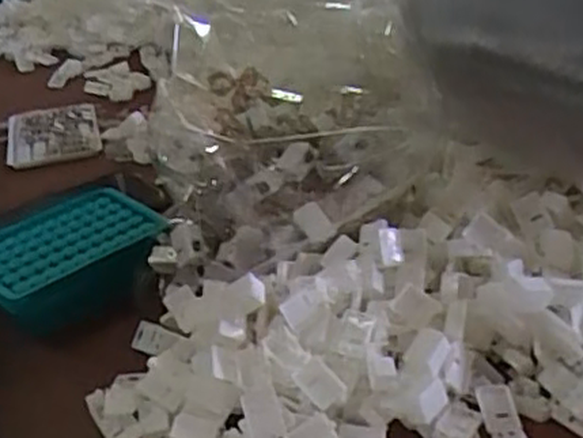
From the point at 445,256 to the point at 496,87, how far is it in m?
0.13

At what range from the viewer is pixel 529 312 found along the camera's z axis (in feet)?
1.51

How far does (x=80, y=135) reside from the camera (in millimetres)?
837

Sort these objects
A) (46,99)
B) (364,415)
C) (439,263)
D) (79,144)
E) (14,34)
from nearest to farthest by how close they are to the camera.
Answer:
(364,415) < (439,263) < (79,144) < (46,99) < (14,34)

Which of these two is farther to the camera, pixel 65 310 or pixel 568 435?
pixel 65 310

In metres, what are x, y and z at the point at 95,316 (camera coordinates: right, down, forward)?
(-0.137, 0.068, 0.540)

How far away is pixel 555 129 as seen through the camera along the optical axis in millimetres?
533

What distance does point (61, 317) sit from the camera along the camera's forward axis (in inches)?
21.20

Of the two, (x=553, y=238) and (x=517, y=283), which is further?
(x=553, y=238)

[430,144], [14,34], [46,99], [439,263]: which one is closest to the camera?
[439,263]

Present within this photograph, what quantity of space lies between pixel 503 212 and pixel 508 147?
0.06 metres

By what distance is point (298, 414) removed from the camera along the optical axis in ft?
1.43

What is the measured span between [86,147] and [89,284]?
302mm

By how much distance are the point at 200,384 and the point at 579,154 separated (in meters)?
0.29

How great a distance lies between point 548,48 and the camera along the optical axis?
1.657 ft

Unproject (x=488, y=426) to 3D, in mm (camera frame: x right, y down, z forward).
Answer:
(112, 118, 440)

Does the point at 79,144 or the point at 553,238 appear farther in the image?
the point at 79,144

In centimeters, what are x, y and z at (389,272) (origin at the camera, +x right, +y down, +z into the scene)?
(6.3, 3.5, 50.1)

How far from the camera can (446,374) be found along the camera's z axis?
0.45 m

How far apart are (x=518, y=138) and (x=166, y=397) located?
30.7cm

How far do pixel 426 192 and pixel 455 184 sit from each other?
2.5 cm

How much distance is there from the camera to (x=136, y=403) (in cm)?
46.3

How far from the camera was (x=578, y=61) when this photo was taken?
0.50 metres
